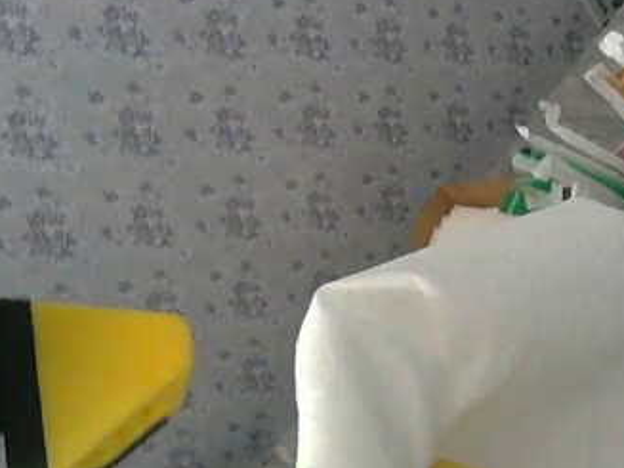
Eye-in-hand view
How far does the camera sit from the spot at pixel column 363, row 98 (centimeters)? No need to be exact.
About 76 centimeters

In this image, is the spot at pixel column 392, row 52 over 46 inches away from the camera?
No

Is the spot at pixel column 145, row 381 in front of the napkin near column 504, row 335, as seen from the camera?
No

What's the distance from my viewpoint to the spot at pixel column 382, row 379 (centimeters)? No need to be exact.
About 8 centimeters

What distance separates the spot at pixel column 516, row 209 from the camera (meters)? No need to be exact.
About 0.40 meters

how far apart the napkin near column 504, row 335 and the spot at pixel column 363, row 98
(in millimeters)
About 679 millimeters

